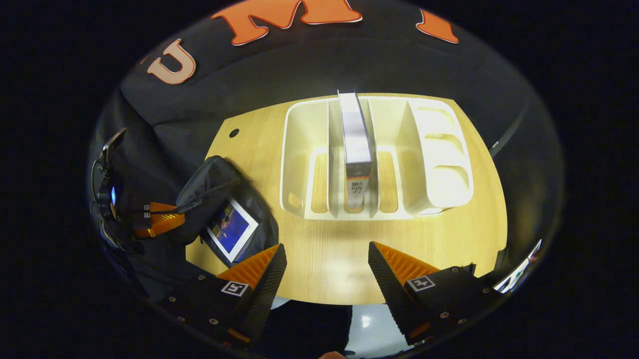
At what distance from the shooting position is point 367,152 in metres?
0.15

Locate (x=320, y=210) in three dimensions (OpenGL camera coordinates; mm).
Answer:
(-1, -70, -376)

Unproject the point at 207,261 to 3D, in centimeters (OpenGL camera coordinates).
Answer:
(-40.4, -31.3, -40.0)

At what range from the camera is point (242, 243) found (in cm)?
34.3

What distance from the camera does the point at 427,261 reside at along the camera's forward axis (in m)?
0.26

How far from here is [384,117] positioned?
294 mm

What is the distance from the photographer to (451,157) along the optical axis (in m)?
0.21

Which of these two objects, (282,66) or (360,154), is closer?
(360,154)

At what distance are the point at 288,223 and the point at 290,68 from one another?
54.5cm

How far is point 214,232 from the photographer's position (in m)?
0.38

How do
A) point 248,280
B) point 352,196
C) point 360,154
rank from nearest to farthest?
point 248,280
point 360,154
point 352,196

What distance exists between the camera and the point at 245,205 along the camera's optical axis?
1.339 feet

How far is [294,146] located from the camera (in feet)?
1.04

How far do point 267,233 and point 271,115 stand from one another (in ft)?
1.68

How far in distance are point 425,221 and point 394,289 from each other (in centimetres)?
29.4

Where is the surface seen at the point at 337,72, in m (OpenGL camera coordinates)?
(0.052, 0.416, -0.404)

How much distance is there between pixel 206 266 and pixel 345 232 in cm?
51.8

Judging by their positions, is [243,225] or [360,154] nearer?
[360,154]

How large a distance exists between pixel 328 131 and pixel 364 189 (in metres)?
0.13

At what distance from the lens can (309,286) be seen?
0.989 ft

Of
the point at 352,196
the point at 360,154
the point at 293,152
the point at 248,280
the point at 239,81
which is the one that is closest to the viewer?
the point at 248,280

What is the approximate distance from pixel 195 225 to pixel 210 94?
0.61m

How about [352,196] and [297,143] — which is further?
[297,143]
